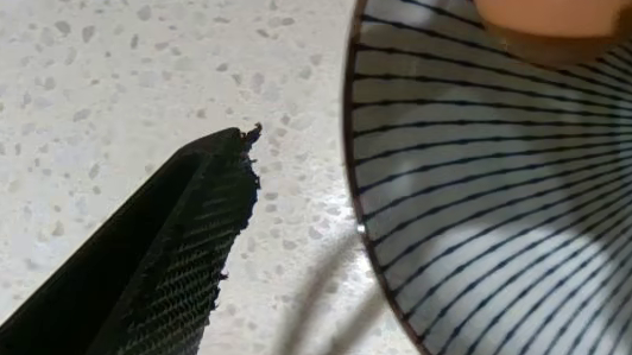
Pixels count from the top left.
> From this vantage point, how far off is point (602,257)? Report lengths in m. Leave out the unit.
0.185
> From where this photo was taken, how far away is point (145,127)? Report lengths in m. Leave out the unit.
0.215
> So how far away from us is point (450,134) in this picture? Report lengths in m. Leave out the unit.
0.186
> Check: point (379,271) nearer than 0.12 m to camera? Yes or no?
No.
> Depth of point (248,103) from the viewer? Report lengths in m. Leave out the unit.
0.207
